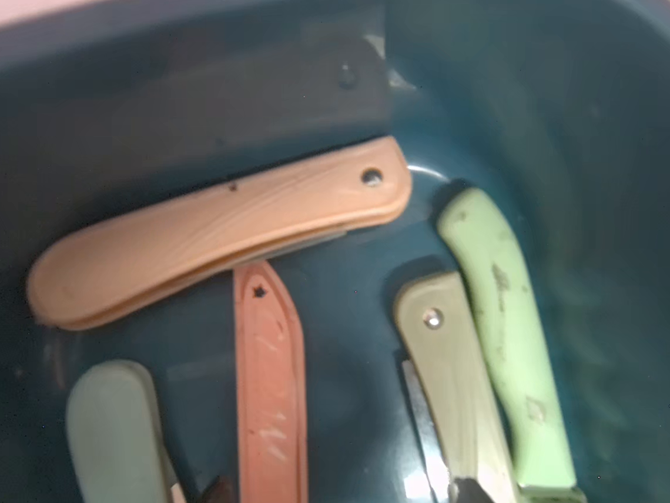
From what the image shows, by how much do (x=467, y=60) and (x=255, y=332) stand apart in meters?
0.079

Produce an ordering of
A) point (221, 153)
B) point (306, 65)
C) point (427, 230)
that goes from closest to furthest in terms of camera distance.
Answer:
point (306, 65)
point (221, 153)
point (427, 230)

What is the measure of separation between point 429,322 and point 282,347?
0.137 feet

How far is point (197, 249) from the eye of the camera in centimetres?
10.2

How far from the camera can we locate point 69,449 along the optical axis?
105mm

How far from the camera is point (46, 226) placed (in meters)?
0.094

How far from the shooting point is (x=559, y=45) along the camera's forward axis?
2.87 inches

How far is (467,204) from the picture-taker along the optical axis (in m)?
0.112

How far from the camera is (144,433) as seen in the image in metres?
0.104

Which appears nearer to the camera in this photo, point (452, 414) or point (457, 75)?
point (457, 75)

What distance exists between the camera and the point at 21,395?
99mm

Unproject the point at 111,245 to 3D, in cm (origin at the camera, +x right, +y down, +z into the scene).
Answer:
(-5.6, -0.1, 10.0)

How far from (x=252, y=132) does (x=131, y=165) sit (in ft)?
0.092

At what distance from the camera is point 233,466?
11.1cm

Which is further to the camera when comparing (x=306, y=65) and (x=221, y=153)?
(x=221, y=153)

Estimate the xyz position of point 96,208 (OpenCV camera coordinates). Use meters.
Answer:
(-0.059, -0.010, 0.099)

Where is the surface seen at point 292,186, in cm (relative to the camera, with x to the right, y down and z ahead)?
(-1.1, -1.5, 10.3)

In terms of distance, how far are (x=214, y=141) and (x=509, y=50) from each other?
0.064m

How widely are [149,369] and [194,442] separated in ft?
0.077

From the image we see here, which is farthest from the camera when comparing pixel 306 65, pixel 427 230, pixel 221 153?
pixel 427 230

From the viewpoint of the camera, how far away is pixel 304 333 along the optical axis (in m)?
0.115

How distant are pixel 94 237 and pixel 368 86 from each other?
0.247ft
